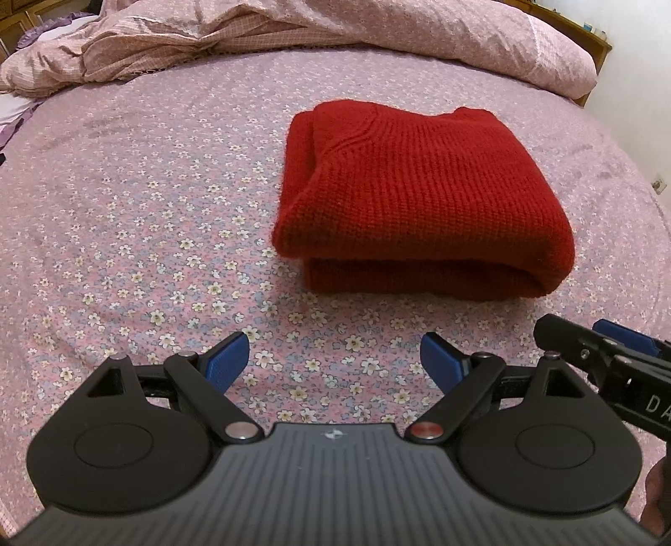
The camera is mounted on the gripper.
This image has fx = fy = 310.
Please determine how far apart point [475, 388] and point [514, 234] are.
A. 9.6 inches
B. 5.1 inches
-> B
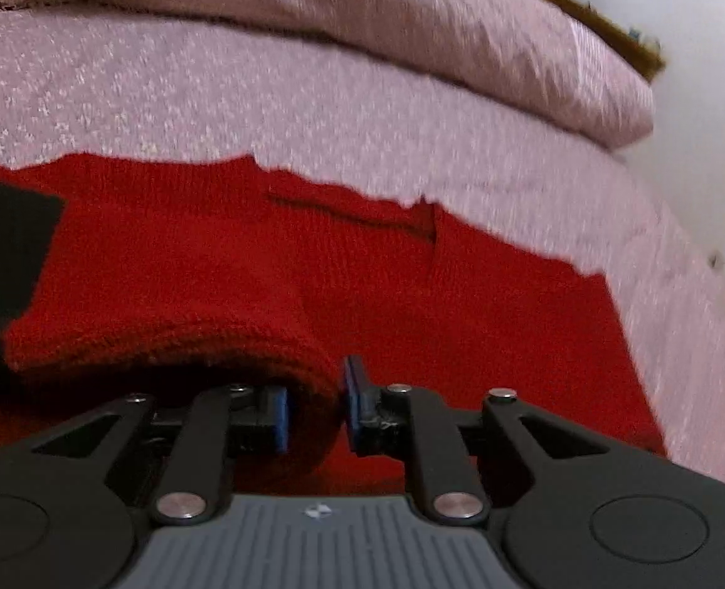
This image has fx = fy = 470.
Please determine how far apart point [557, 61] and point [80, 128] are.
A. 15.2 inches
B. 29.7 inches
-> B
